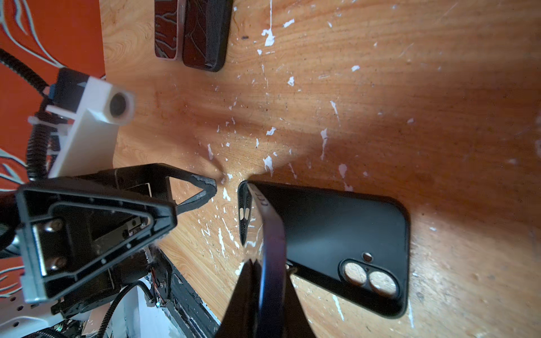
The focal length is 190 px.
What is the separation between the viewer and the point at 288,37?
0.158 metres

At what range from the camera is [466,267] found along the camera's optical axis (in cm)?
10.5

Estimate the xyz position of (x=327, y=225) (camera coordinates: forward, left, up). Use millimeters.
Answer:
(148, -49, -45)

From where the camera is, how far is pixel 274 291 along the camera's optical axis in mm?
61

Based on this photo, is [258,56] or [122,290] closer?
[258,56]

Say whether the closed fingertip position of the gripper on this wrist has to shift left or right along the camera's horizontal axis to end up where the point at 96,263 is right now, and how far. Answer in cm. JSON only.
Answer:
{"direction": "left", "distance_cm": 10.2}

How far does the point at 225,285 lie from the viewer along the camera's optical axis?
0.258 metres

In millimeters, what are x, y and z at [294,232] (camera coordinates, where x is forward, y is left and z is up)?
(168, -26, -57)

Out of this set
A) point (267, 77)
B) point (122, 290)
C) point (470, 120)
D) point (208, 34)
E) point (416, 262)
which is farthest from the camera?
point (122, 290)

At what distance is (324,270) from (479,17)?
0.170 metres

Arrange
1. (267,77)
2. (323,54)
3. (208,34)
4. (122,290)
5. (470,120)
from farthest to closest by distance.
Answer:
1. (122,290)
2. (208,34)
3. (267,77)
4. (323,54)
5. (470,120)

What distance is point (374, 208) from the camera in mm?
127

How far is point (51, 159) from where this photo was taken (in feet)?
0.482

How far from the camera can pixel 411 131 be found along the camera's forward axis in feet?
0.373

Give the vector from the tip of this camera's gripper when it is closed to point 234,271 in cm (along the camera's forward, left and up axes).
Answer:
(14.7, 3.8, -7.8)

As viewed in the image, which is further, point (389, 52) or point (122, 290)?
point (122, 290)

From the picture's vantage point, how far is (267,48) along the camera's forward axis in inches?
6.78

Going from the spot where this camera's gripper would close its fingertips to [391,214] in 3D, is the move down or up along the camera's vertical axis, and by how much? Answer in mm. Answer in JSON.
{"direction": "up", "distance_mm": 20}

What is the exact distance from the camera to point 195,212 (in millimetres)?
286

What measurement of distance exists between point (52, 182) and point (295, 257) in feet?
0.590

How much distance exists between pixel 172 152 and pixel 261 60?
216mm

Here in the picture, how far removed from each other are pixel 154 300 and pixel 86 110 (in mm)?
454

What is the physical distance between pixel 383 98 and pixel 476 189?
66mm

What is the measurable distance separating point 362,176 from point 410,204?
31mm

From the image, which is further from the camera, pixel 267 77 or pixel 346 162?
pixel 267 77

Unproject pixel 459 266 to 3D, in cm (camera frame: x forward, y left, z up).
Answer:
(10.7, -11.0, -5.5)

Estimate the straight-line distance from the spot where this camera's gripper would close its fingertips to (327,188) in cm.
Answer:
8.3
